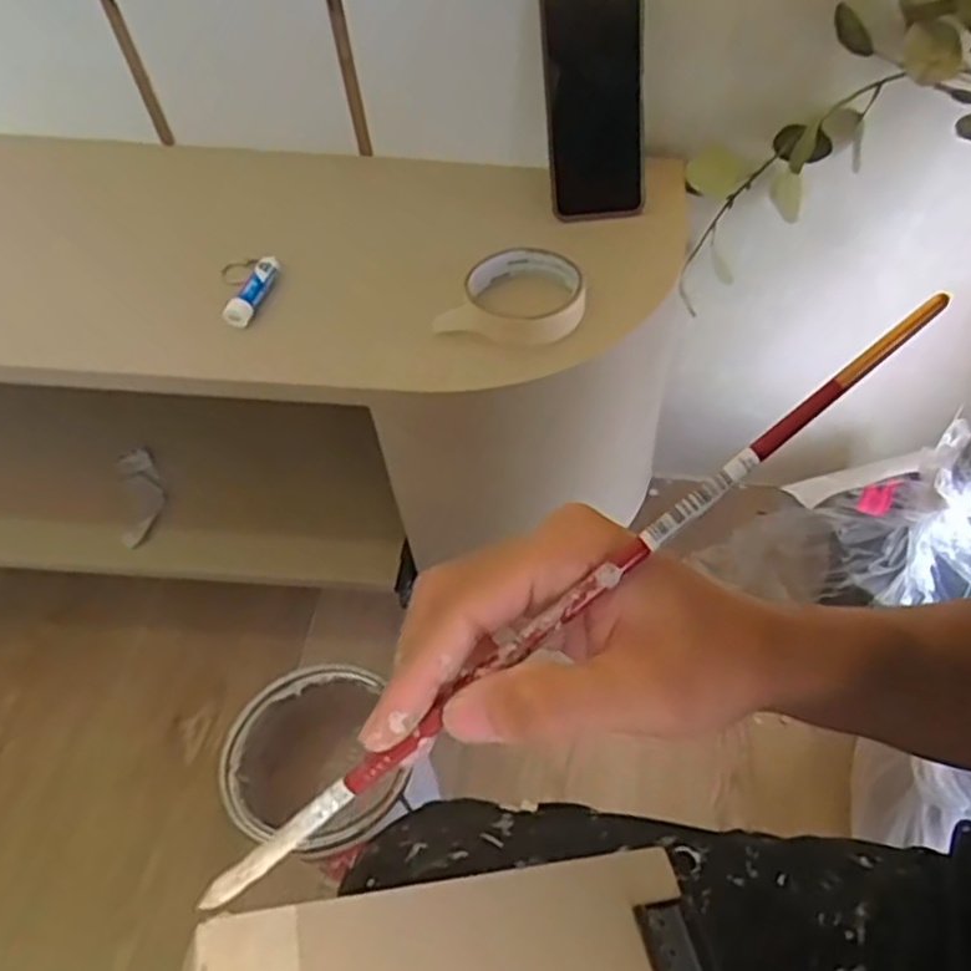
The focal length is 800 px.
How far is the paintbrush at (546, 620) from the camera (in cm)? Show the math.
Edges: (198, 911), (943, 295)
True size across the view ≈ 30.2 cm
Size in pixels = √((943 − 198)² + (911 − 295)²) = 967 px
Depth = focal length × true size / size in pixels = 800 × 30.2 / 967 = 25.0 cm
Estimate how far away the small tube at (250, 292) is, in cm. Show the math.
Edges: (245, 262), (245, 329)
True size across the view ≈ 4.9 cm
Size in pixels = 329 − 262 = 67 px
Depth = focal length × true size / size in pixels = 800 × 4.9 / 67 = 58.5 cm
